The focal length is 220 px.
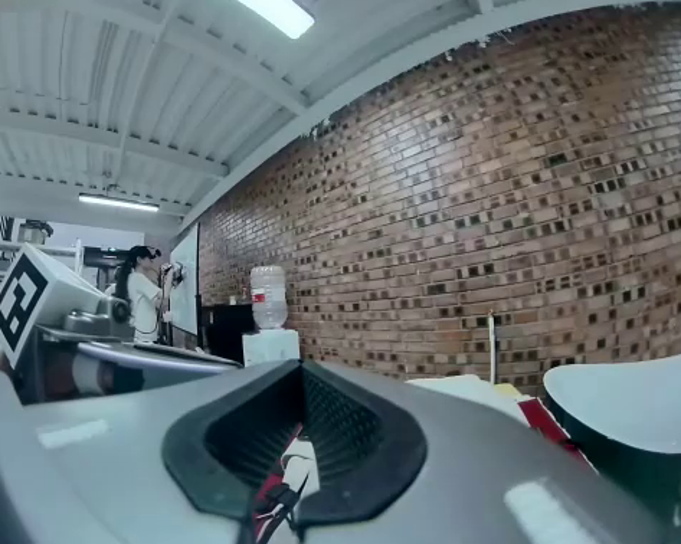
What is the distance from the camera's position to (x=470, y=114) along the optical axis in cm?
92.5

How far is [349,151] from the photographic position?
1.343 m

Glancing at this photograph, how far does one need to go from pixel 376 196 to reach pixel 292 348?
1.095 meters

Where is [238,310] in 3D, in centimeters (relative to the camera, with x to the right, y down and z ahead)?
(-86.8, 34.2, 172.5)

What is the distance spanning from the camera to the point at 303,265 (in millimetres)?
1555

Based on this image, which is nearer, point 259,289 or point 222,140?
point 259,289

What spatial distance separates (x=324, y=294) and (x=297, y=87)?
1.761 metres

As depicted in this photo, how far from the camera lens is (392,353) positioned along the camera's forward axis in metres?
1.180

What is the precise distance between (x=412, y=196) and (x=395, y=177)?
158 mm

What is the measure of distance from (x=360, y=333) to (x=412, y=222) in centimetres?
69.4

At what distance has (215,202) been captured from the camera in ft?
8.010

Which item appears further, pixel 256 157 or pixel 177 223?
pixel 177 223

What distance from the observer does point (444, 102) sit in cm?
99.2

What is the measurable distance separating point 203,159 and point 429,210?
2.545 meters

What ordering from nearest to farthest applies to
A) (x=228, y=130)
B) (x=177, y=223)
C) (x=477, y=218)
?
(x=477, y=218) → (x=228, y=130) → (x=177, y=223)

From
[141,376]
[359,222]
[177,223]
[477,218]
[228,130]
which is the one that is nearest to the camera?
[141,376]

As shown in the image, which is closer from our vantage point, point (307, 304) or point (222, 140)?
point (307, 304)

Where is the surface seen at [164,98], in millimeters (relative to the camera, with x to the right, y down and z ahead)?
(-1457, -1489, 1143)

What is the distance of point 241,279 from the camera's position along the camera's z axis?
201.4 centimetres

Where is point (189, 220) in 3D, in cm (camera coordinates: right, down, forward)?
(-248.8, -82.9, 299.1)

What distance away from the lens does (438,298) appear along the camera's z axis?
105.9 centimetres

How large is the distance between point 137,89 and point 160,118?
582 millimetres

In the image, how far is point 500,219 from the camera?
2.941 feet
